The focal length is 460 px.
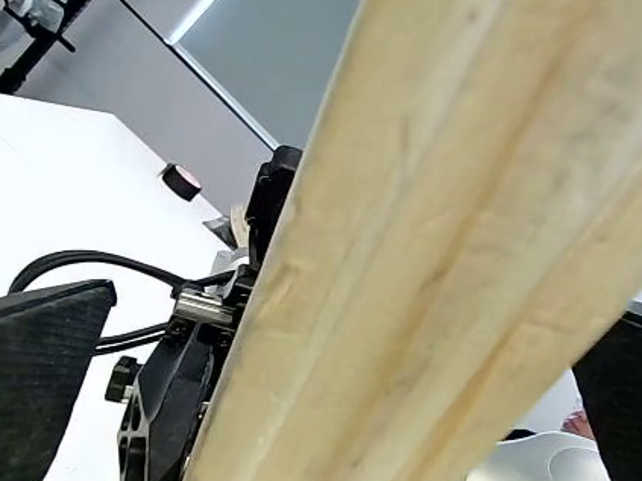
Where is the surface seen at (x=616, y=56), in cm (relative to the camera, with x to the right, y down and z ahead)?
(2.7, -1.7, 4.1)

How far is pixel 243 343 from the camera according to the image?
0.077m

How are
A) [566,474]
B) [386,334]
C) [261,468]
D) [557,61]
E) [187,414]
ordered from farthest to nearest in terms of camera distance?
[566,474] > [187,414] > [261,468] > [386,334] > [557,61]

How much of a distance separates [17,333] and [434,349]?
6.0cm

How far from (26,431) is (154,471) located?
0.052 metres

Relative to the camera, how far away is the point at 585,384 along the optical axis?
0.259 feet

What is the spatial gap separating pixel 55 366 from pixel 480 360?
6.7 centimetres

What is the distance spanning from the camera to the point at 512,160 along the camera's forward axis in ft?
0.149

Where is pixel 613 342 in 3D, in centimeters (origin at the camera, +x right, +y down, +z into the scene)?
(4.8, 1.7, 7.3)

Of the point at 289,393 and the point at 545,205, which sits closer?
the point at 545,205

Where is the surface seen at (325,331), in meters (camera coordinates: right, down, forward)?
(0.001, 0.014, 0.068)

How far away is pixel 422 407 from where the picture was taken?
70mm

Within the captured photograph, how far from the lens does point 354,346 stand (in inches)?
2.68

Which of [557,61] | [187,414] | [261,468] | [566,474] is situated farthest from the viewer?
[566,474]

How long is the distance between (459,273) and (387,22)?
0.028 m

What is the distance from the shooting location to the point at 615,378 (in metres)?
0.073

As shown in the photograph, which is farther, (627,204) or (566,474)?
(566,474)

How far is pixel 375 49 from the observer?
5.1 cm

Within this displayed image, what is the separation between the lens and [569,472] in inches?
11.33

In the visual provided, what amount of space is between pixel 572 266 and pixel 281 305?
39mm

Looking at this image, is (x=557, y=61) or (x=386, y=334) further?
(x=386, y=334)

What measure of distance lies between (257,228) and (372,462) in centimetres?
9.4

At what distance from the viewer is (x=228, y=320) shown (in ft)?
0.488
